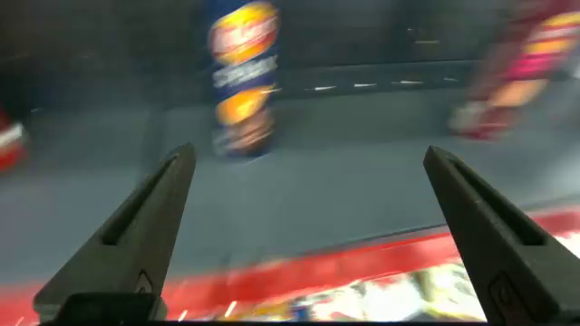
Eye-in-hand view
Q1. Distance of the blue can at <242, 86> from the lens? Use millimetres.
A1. ~313 millimetres

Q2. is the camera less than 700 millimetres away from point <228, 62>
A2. yes

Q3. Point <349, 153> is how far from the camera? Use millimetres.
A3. ~397 millimetres

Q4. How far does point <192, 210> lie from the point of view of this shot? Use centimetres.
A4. ~31.5 centimetres

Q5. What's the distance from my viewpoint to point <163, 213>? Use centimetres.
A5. ~9.2 centimetres

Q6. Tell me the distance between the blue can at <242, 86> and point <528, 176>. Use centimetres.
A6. ~37.8 centimetres

